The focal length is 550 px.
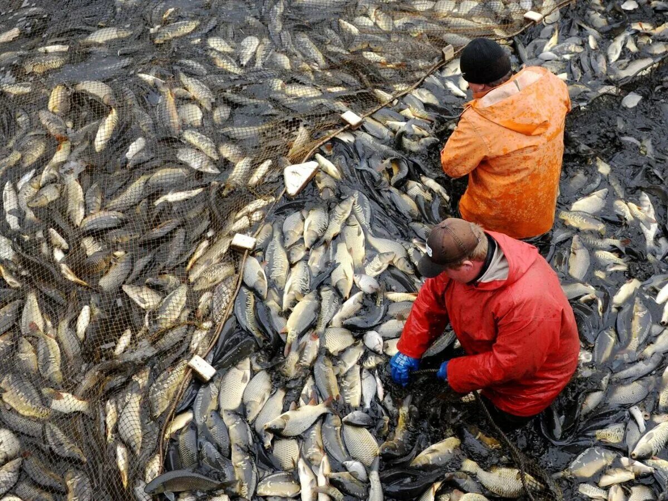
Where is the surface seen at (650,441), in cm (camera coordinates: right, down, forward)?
(220, 133, 383)

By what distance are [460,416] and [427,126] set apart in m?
3.08

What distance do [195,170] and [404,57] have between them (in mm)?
2818

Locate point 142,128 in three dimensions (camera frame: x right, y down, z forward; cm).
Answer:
(-190, -121, 547)

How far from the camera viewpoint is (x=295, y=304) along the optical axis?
14.7ft

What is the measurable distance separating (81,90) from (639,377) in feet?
19.0

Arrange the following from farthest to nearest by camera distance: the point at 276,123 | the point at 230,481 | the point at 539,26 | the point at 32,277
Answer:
the point at 539,26
the point at 276,123
the point at 32,277
the point at 230,481

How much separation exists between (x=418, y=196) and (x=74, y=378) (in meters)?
3.29

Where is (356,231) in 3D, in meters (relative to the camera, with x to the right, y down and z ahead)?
(0.20, -0.17, 4.88)

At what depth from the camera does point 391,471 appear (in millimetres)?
3750

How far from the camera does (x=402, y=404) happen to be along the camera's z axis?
4086mm

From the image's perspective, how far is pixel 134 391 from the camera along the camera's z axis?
4.03 metres

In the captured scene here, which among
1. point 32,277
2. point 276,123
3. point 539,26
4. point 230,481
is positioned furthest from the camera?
point 539,26

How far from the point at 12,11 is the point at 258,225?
4.54 m

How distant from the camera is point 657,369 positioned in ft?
13.8

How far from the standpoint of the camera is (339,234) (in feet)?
16.0

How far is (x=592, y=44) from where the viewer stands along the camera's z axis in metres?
6.72

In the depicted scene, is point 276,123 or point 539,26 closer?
point 276,123

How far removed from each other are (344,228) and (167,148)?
196 cm

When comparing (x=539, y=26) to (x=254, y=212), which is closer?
(x=254, y=212)

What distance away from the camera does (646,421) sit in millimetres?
3957

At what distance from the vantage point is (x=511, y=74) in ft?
13.4

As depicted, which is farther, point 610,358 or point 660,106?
point 660,106
